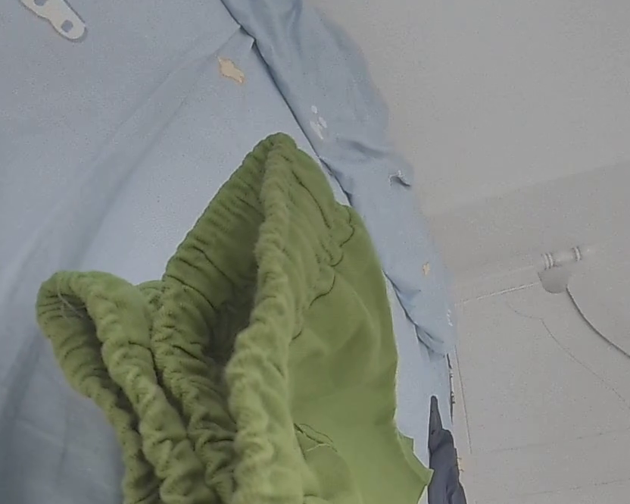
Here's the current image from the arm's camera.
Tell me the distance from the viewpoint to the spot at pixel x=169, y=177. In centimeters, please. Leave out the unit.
20.9
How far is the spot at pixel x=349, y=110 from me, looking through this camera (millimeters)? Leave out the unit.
570
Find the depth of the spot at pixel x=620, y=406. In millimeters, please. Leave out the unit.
874
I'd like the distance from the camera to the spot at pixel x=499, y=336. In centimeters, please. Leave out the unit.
120.3
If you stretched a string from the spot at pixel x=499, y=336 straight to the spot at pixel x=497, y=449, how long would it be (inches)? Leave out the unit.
14.8
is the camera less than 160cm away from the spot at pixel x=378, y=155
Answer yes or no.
Yes.
